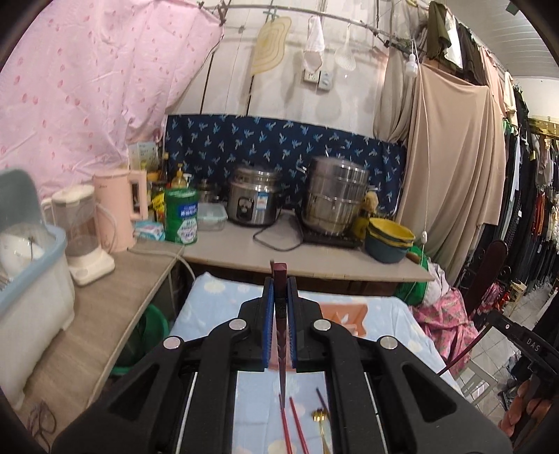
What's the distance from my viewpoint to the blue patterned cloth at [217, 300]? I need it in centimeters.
51.6 cm
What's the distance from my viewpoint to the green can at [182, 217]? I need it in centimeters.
66.5 cm
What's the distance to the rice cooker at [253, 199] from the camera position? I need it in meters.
0.913 m
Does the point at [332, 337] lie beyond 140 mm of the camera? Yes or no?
no
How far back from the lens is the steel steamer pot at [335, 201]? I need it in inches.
33.3 in
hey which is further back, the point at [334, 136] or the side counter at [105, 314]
the point at [334, 136]
